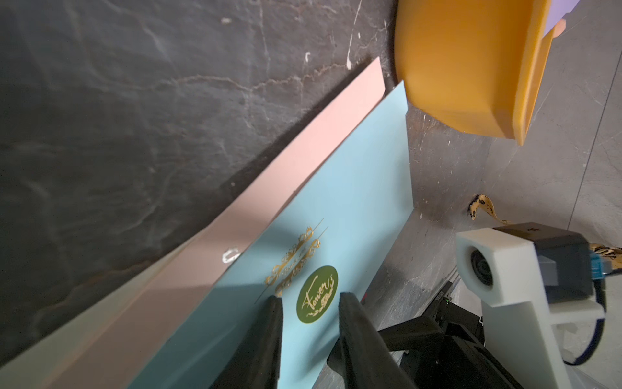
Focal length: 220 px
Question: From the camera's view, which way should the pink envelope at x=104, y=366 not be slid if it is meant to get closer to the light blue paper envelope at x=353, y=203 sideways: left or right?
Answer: left

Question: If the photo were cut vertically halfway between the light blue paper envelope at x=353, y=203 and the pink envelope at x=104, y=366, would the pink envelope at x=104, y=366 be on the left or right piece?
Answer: left

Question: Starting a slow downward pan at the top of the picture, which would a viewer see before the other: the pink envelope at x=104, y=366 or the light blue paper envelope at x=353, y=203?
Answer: the light blue paper envelope

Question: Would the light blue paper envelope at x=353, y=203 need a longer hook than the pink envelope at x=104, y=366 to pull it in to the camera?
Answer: yes

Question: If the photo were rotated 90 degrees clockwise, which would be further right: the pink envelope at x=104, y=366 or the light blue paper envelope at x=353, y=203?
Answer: the light blue paper envelope

